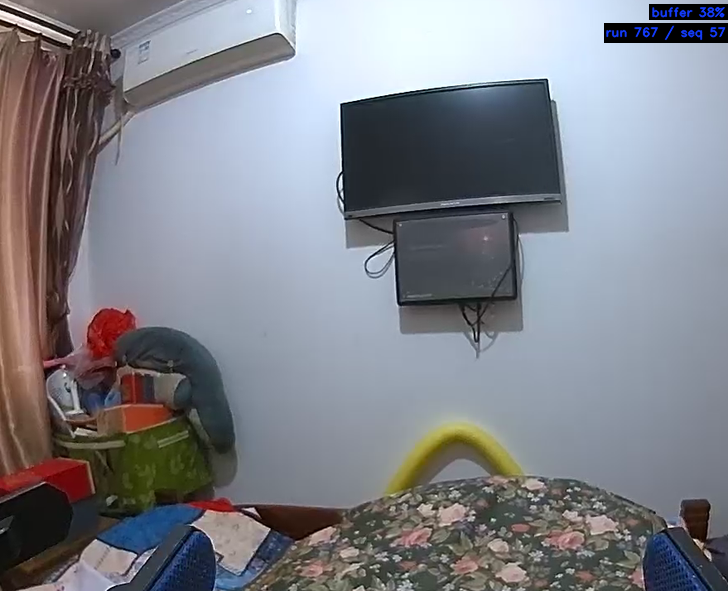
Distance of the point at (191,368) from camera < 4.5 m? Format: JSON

{"estimate": true}

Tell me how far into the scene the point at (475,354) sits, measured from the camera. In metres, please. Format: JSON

{"estimate_m": 1.68}

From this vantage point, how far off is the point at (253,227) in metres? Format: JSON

{"estimate_m": 1.96}

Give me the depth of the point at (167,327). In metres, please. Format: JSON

{"estimate_m": 1.93}

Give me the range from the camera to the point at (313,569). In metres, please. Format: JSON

{"estimate_m": 0.72}

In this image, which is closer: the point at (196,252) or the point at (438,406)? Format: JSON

{"estimate": "point at (438,406)"}

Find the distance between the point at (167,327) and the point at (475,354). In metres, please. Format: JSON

{"estimate_m": 1.18}

